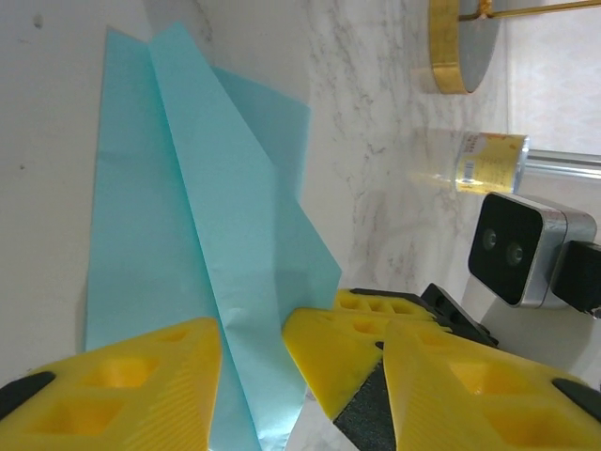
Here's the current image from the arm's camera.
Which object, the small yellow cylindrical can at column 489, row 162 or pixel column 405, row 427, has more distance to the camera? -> the small yellow cylindrical can at column 489, row 162
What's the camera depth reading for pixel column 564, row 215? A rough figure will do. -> 14 cm
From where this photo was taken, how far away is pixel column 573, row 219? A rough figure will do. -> 13 cm
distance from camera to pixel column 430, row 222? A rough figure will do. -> 39 cm
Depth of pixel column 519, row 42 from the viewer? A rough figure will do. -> 51 cm
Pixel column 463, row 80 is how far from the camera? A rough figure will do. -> 30 cm
